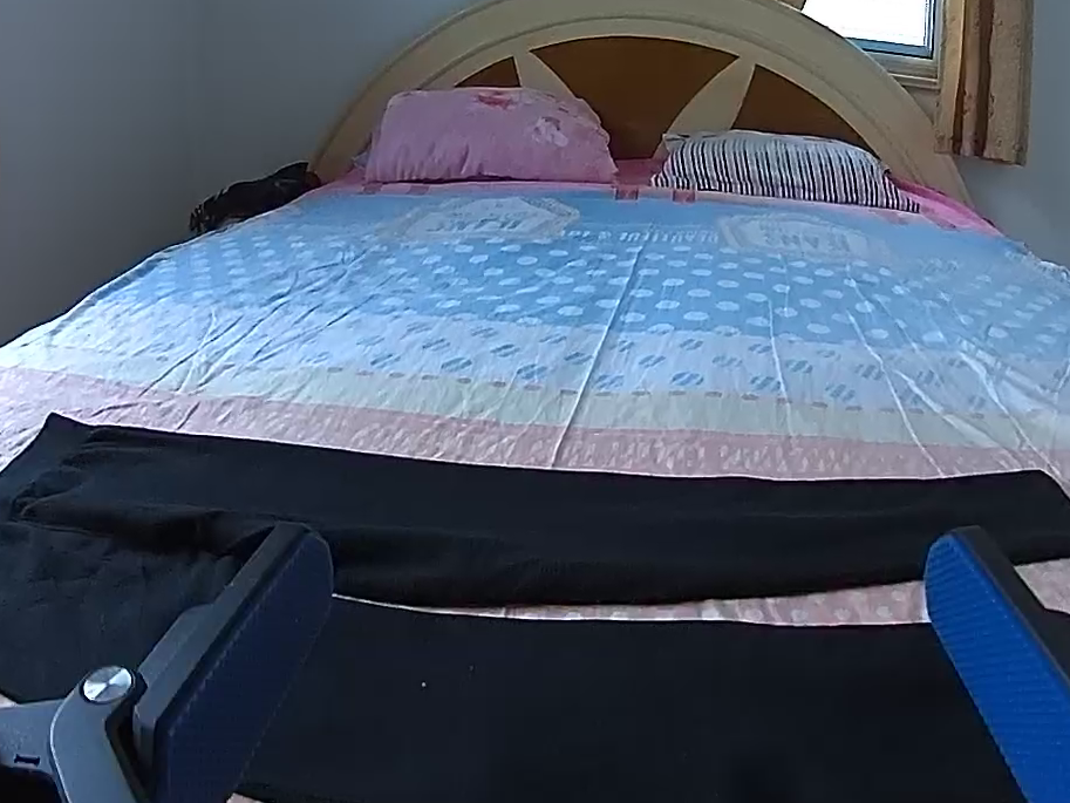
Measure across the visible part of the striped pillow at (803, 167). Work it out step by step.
True size ~ 53.8 cm
Edges: (667, 155), (887, 176)
Size in the image = sqrt((887 - 667)**2 + (176 - 155)**2) = 221 px
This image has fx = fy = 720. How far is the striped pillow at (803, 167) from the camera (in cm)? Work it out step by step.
Distance from the camera = focal length * true size / size in the image = 720 * 53.8 / 221 = 175.3 cm
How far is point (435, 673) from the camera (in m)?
0.324
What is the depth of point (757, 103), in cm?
192.9
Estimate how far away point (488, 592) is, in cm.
38.2
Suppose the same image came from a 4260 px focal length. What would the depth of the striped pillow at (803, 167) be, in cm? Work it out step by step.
Distance from the camera = focal length * true size / size in the image = 4260 * 53.8 / 221 = 1037.0 cm
